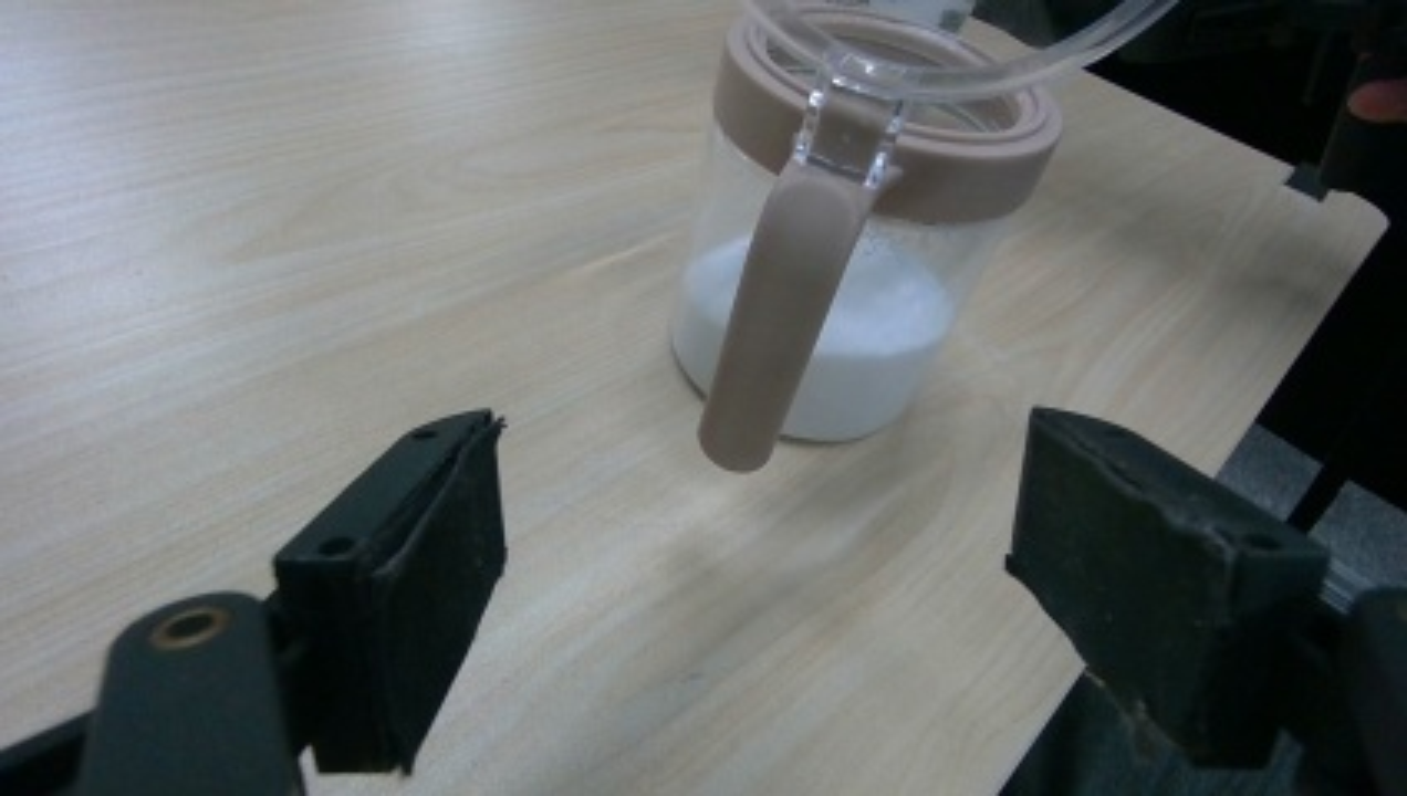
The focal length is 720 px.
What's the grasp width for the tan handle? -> Approximately 18 mm.
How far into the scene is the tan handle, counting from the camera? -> Approximately 130 mm.
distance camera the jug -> Approximately 129 mm.
